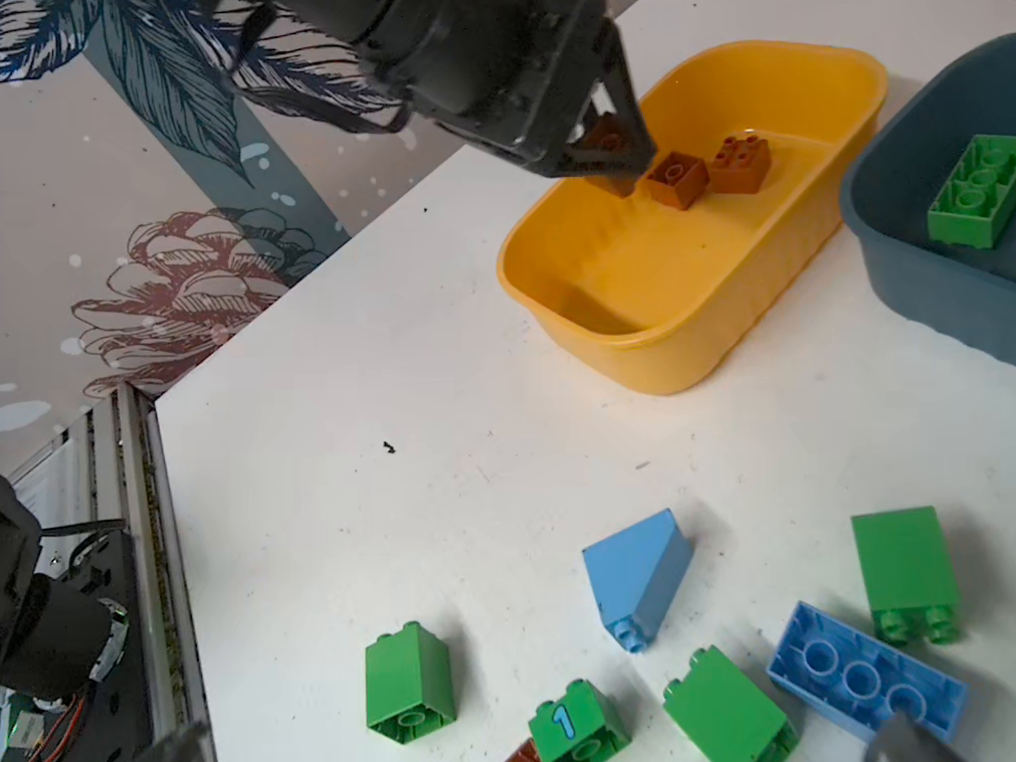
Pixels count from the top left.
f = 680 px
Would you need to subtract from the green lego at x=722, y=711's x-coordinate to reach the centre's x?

Yes.

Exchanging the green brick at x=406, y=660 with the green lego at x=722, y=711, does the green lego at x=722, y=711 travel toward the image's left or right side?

Left.

